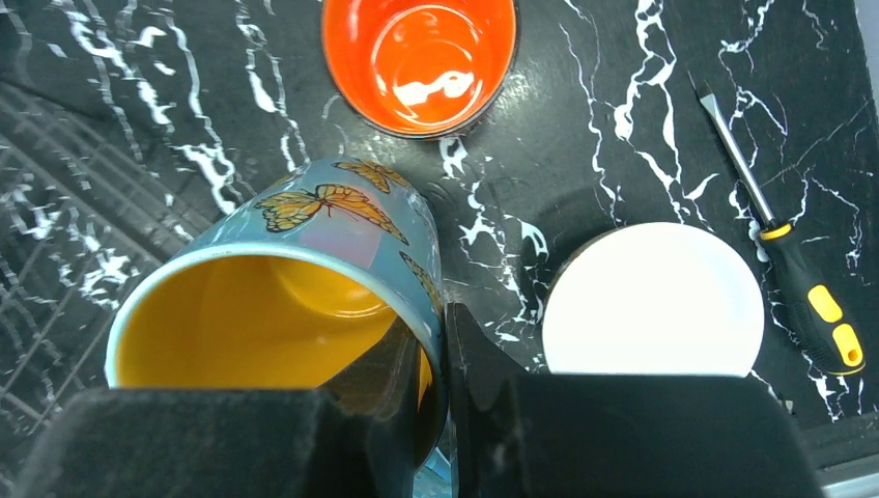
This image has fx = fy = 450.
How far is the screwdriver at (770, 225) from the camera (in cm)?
27.6
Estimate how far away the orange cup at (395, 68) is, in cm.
19.9
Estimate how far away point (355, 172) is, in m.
0.168
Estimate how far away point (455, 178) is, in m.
0.287
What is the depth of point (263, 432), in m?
0.031
